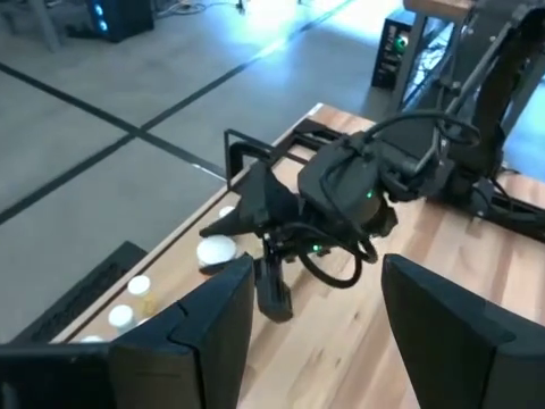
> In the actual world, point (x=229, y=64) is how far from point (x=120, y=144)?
~1.21 meters
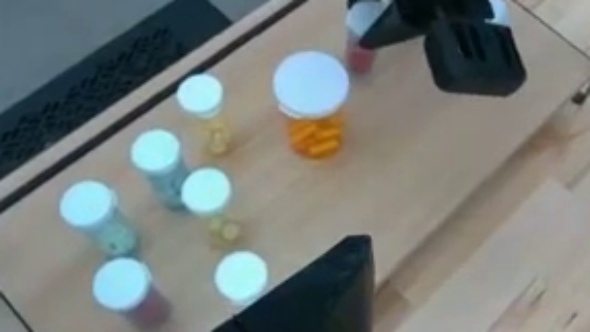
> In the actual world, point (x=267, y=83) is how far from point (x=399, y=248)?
~0.15 meters
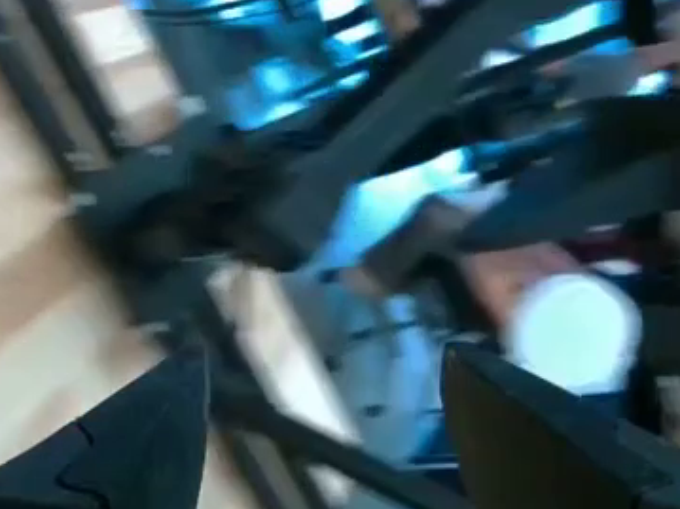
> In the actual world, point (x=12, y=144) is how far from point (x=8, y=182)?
~0.03 meters
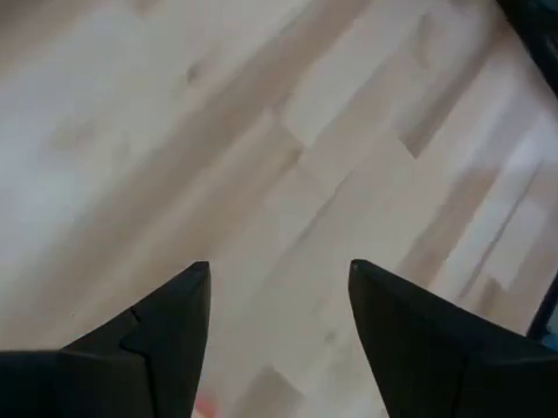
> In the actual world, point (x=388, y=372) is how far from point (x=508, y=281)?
~0.40 meters
